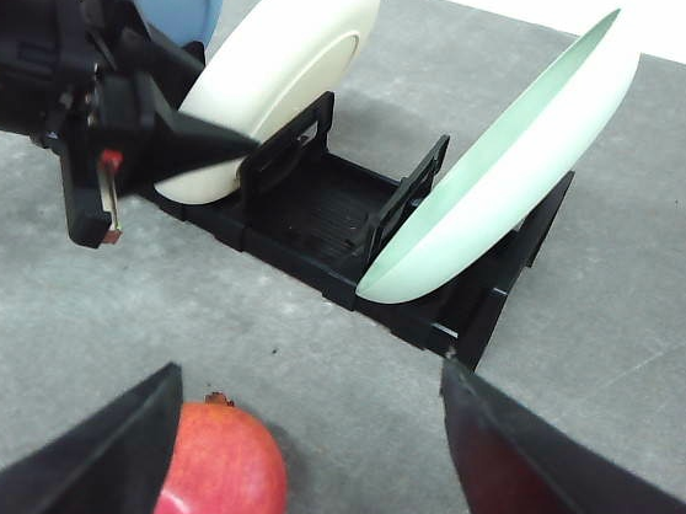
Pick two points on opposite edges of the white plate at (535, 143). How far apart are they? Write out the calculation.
Physical size ~ 15.5 cm
Edges: (387, 302), (630, 38)
Apparent size = sqrt((630 - 387)**2 + (302 - 38)**2) = 359 px
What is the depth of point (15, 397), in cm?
31.5
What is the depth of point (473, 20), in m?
0.647
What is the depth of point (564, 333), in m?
0.354
